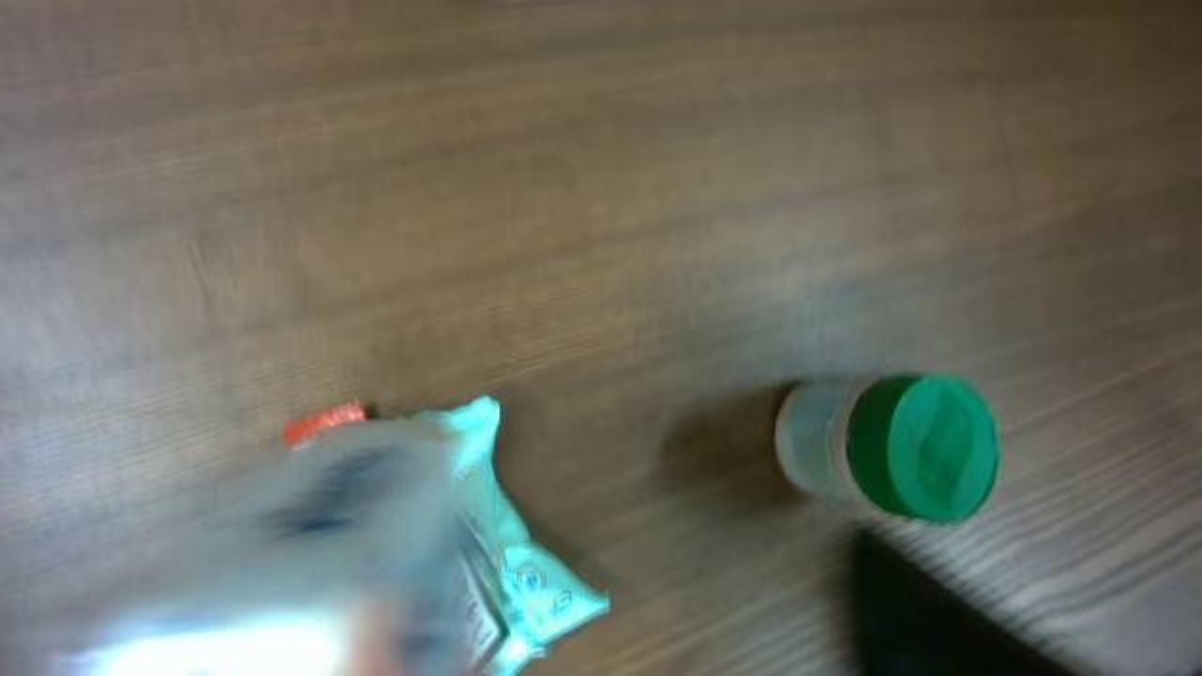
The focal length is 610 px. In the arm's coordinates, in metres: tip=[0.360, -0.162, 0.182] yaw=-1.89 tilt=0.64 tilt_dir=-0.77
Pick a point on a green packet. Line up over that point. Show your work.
Green packet: at (532, 601)
Spot straight below the gripper: (477, 463)
Gap right in the picture ≈ 0.024 m
Gap up in the picture ≈ -0.055 m
Picture right, in the arm's axes = (cos(yaw), sin(yaw)) = (cos(-1.89), sin(-1.89)) = (-0.314, -0.949)
Picture up, in the arm's axes = (-sin(yaw), cos(yaw)) = (0.949, -0.314)
Move = gap right · picture right + gap up · picture up = 0.024 · (-0.314, -0.949) + (-0.055) · (0.949, -0.314) = (-0.060, -0.006) m
New position = tip + move = (0.360, -0.162) + (-0.060, -0.006) = (0.300, -0.168) m
Distance to move = √((-0.060)² + (-0.006)²) = 0.060 m
Lined up before moving (within 0.02 m)? 0.060 ≥ 0.02, so no
